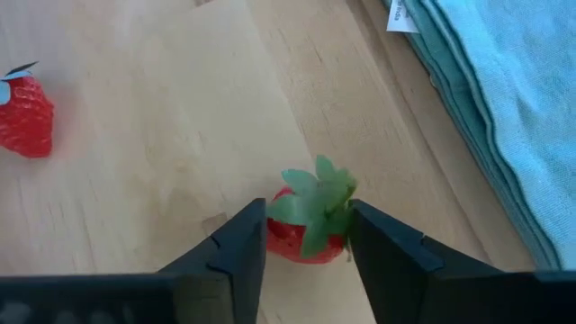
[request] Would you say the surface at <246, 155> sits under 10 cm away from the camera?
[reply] no
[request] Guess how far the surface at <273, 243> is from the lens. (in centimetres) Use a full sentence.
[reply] The distance from the camera to the surface at <273, 243> is 10.8 cm.
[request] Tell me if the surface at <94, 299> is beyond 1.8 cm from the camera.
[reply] yes
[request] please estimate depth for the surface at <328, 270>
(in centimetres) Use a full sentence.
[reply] Looking through the camera, the surface at <328, 270> is about 13.4 cm away.
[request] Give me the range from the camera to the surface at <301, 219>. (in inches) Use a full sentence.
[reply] The surface at <301, 219> has a depth from the camera of 3.9 in.
